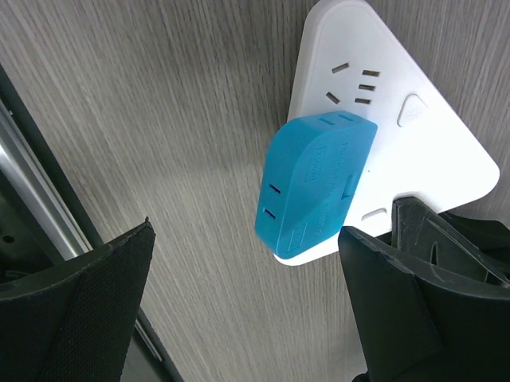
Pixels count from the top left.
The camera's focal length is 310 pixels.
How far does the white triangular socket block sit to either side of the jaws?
45 millimetres right.

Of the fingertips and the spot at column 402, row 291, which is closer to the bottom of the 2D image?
The spot at column 402, row 291 is closer to the bottom edge than the fingertips.

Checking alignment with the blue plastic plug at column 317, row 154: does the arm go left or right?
Easy: right.

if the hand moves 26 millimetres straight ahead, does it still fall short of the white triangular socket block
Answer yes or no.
Yes.

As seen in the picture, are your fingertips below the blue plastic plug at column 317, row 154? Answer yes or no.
Yes.

